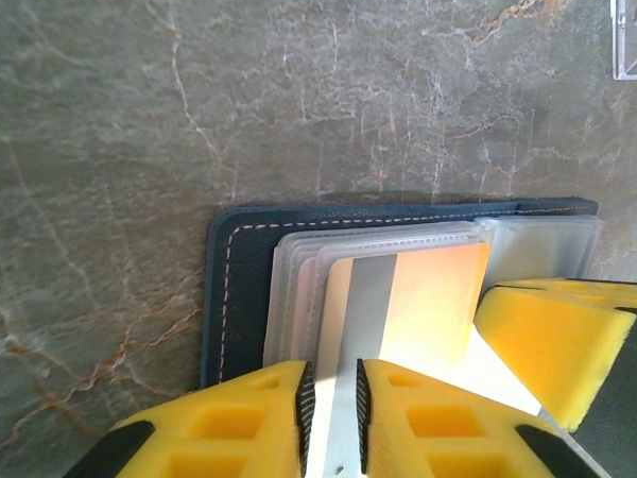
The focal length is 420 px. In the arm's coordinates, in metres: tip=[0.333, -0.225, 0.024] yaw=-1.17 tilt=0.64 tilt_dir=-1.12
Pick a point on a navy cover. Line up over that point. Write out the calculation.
Navy cover: pixel (231, 288)
Spot straight below the gripper: (328, 375)
Offset right in the image ≈ -0.016 m
Offset up in the image ≈ 0.025 m
Image right, in the arm's axes = (cos(yaw), sin(yaw)) = (cos(-1.17), sin(-1.17)) = (0.390, -0.921)
Image up, in the arm's axes = (-sin(yaw), cos(yaw)) = (0.921, 0.390)
Move = offset right * image right + offset up * image up = -0.016 * (0.390, -0.921) + 0.025 * (0.921, 0.390) = (0.017, 0.024) m
New position = tip + move = (0.333, -0.225) + (0.017, 0.024) = (0.350, -0.201) m
Distance to move = sqrt(0.017^2 + 0.024^2) = 0.029 m
Lined up before the move (within 0.02 m)? 0.029 >= 0.02, so no
